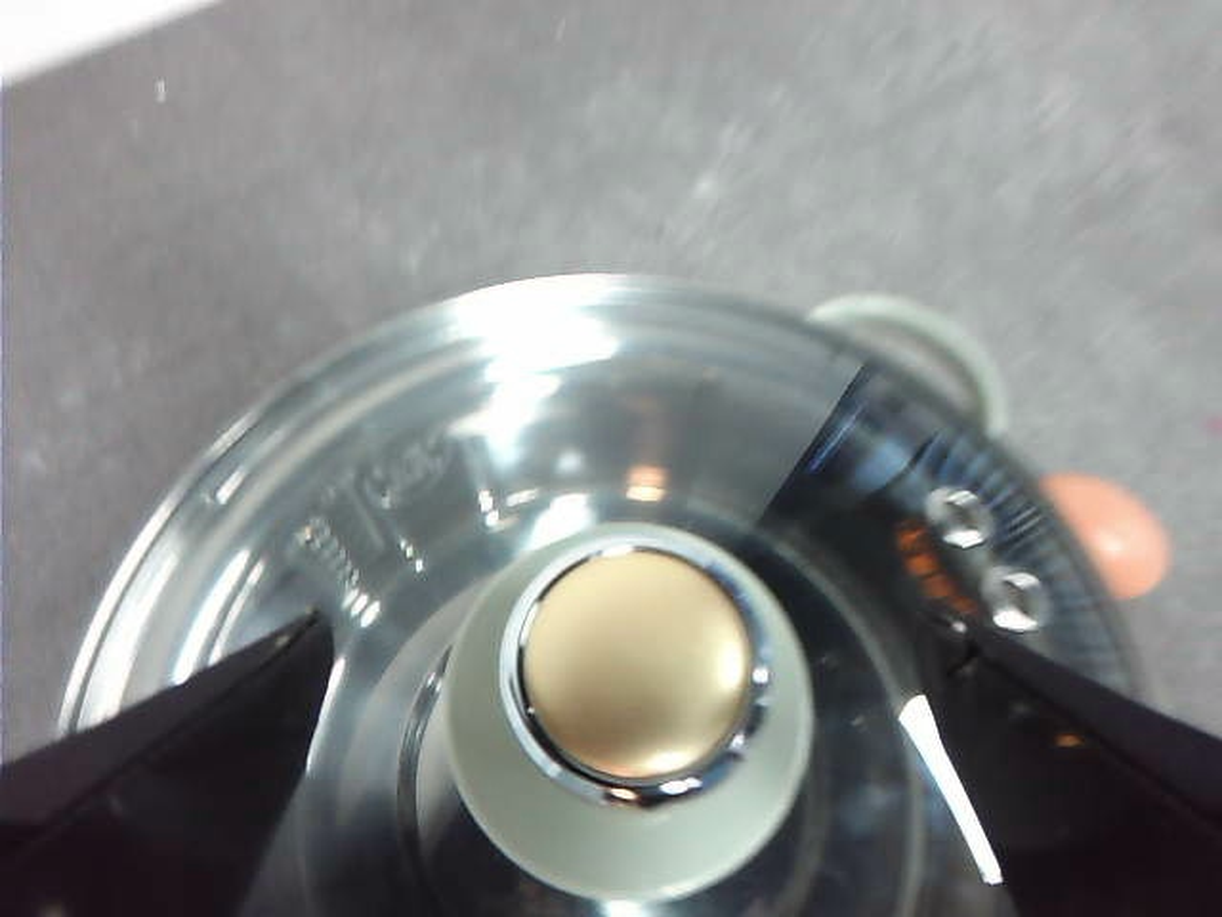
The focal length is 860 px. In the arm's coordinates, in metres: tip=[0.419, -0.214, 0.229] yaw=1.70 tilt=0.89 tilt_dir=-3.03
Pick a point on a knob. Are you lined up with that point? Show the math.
Knob: pixel (638, 717)
Going straight down, the gripper lands at: (623, 667)
Offset right in the picture ≈ 0.002 m
Offset up in the picture ≈ -0.008 m
Picture right, in the arm's axes = (cos(yaw), sin(yaw)) = (cos(1.70), sin(1.70)) = (-0.129, 0.992)
Picture up, in the arm's axes = (-sin(yaw), cos(yaw)) = (-0.992, -0.129)
Move = offset right · picture right + offset up · picture up = 0.002 · (-0.129, 0.992) + (-0.008) · (-0.992, -0.129) = (0.008, 0.003) m
New position = tip + move = (0.419, -0.214) + (0.008, 0.003) = (0.427, -0.211) m
Length of the move = √(0.008² + 0.003²) = 0.009 m
Lined up (within 0.02 m)? 0.009 < 0.02, so yes
